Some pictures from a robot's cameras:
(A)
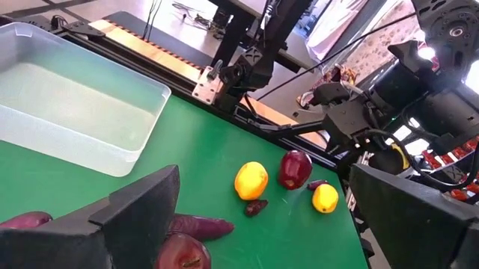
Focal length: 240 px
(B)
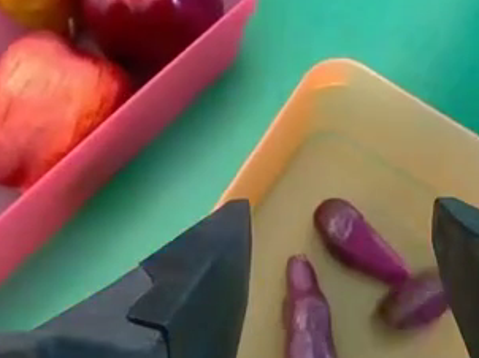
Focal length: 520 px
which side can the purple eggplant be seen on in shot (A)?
left

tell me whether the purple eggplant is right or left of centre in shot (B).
right

